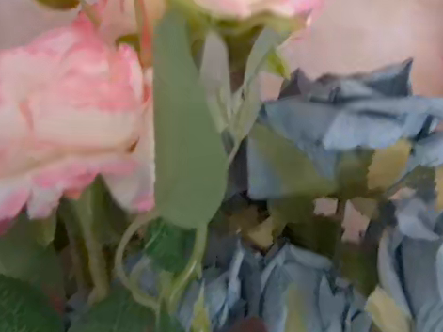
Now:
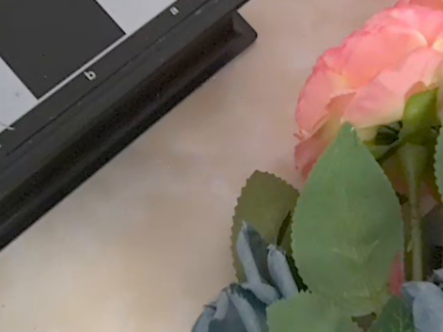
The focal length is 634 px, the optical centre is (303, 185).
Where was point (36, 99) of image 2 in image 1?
out of view
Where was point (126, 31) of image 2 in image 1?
out of view
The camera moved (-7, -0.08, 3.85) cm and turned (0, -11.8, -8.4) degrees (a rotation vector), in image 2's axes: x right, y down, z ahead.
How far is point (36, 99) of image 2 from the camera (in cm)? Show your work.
In image 1: out of view, so can't triangulate
Estimated depth ≈ 19.9 cm
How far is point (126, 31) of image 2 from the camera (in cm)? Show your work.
In image 1: out of view, so can't triangulate
Estimated depth ≈ 21.1 cm
